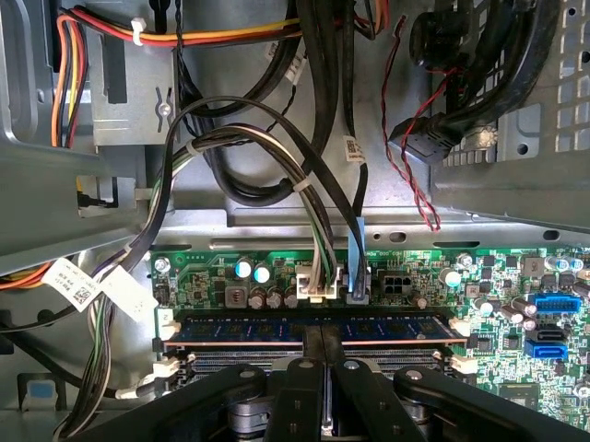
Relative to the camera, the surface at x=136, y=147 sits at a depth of 0.18 m.
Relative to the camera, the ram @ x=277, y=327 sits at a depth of 0.19 m.
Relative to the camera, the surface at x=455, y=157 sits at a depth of 0.16 m.
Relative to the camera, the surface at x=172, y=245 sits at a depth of 0.19 m.
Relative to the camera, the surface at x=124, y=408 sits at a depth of 0.20 m.
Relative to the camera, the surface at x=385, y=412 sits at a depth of 0.08 m.
